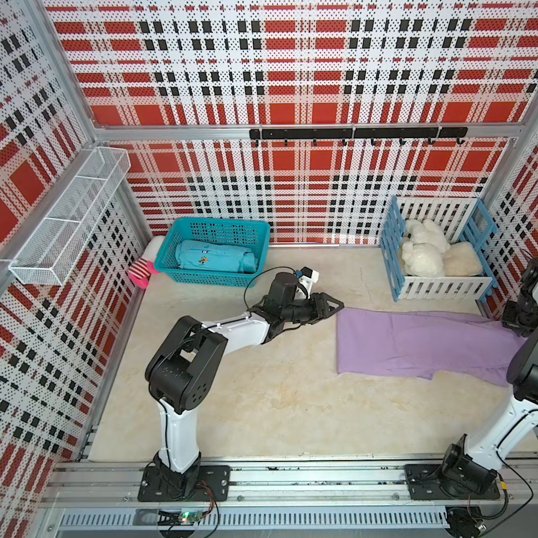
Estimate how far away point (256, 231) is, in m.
1.20
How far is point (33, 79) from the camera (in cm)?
72.5
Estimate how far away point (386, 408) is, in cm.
86.3
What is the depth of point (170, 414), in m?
0.55
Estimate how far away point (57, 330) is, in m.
0.79
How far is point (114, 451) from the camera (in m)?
0.80
